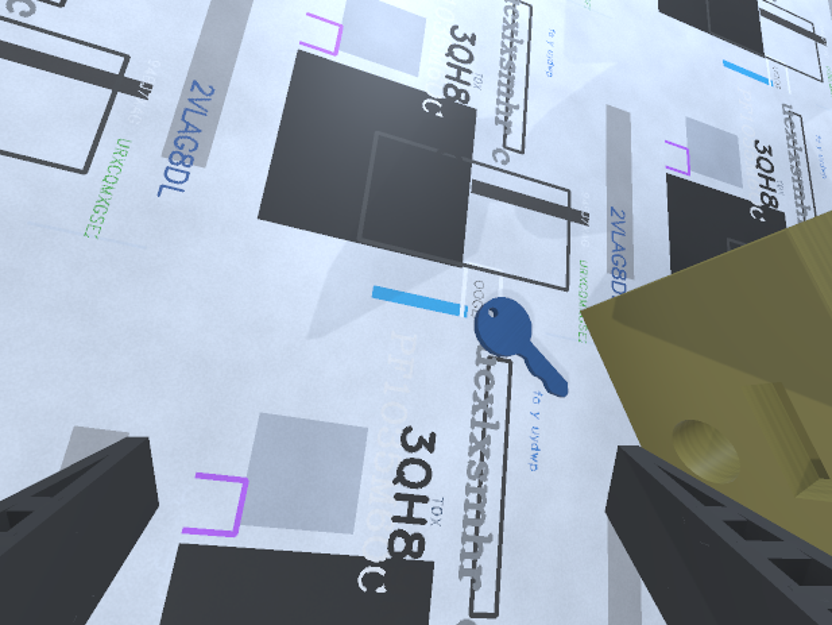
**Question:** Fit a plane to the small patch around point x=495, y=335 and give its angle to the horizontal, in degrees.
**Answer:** 0°

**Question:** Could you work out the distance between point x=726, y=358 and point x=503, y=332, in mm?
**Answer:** 68 mm

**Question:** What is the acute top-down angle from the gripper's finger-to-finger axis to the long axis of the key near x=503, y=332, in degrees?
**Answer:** 36°

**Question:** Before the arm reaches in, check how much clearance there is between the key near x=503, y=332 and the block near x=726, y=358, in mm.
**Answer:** 21 mm

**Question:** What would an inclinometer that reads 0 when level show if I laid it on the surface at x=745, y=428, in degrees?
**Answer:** 90°

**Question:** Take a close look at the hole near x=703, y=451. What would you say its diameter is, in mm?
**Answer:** 23 mm

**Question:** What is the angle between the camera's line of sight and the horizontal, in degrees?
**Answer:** 66°

